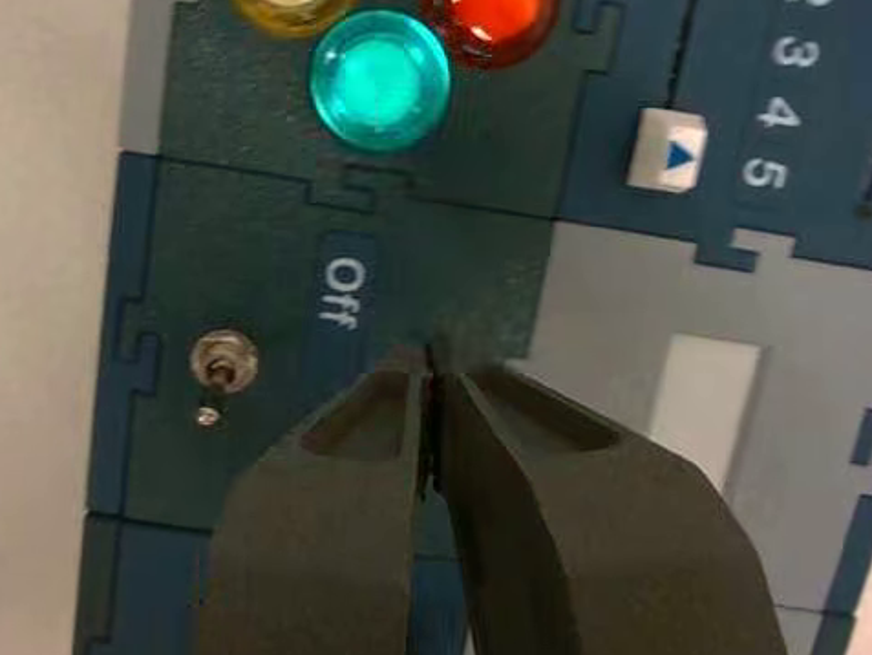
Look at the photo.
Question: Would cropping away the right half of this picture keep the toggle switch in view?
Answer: yes

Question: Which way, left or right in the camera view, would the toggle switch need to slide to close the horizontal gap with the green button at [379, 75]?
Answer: right

